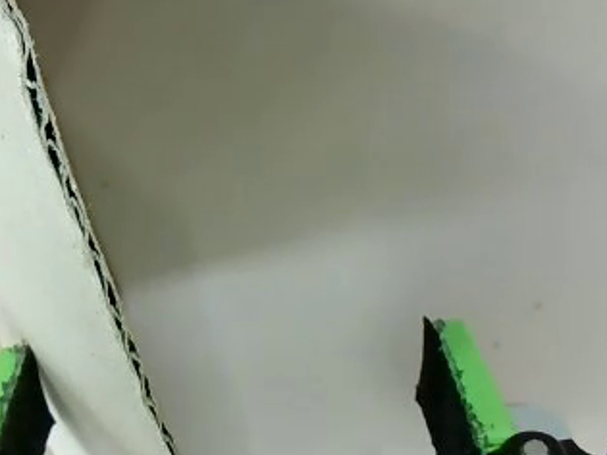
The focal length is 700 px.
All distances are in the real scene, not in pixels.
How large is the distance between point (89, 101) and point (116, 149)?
2.2 cm

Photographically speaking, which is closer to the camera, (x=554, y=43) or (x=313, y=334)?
(x=554, y=43)

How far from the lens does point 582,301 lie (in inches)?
11.90

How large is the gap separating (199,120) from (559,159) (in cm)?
14.6

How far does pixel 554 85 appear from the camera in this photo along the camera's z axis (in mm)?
262

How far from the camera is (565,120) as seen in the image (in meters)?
0.268

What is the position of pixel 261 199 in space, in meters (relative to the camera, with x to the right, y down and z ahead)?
(-0.017, -0.011, 0.278)

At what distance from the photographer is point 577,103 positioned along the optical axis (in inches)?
10.42

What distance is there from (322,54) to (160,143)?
0.071m

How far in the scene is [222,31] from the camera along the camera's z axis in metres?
0.251

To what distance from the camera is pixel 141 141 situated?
267 millimetres

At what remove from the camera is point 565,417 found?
0.330 m

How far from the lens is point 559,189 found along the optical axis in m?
0.280

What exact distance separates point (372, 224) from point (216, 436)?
0.131m

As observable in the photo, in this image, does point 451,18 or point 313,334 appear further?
point 313,334

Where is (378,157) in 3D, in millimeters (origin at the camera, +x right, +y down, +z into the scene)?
(30, -27, 272)

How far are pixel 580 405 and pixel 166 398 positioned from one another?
20.3 centimetres

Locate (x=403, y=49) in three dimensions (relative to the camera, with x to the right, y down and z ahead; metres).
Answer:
(0.038, -0.066, 0.255)

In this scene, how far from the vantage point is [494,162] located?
10.80 inches

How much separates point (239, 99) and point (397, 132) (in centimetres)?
6.2

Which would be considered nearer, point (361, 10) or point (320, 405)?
point (361, 10)
